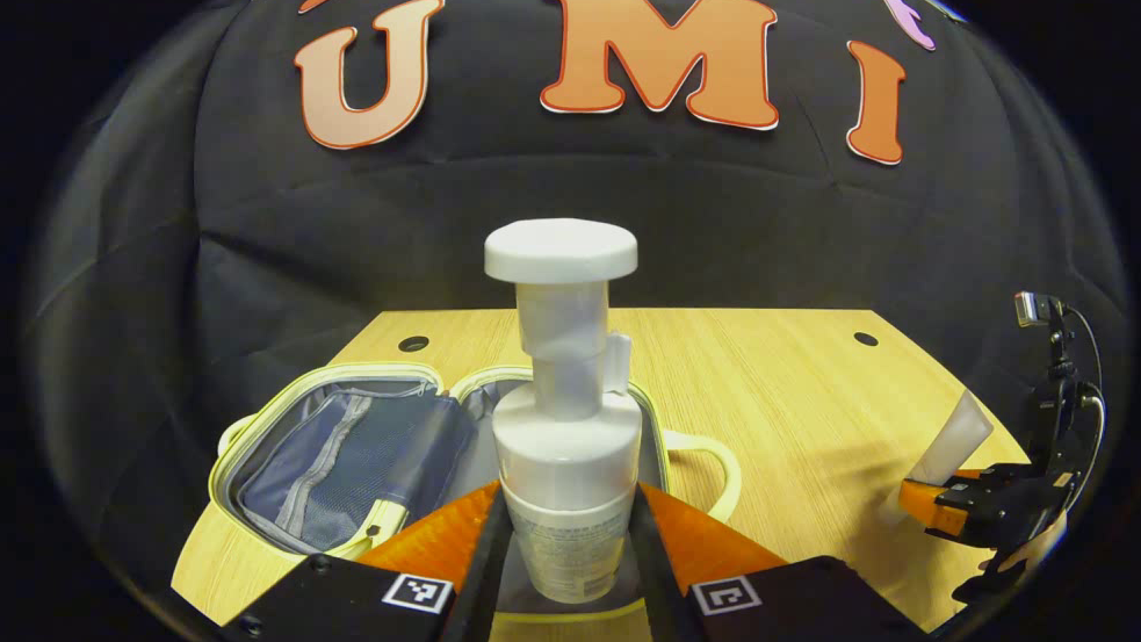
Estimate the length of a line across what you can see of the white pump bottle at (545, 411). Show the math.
Physical size ≈ 4.4 cm
Endpoints: (494, 413), (640, 408)
Size in the image = sqrt((640 - 494)^2 + (413 - 408)^2) = 146 px
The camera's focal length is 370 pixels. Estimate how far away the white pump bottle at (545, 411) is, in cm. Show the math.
Distance = focal length * physical size / size in the image = 370 * 4.4 / 146 = 11.2 cm
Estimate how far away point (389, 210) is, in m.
0.569
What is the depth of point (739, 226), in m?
0.585
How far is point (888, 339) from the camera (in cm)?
57.9
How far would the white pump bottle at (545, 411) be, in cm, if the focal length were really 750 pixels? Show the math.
Distance = focal length * physical size / size in the image = 750 * 4.4 / 146 = 22.6 cm
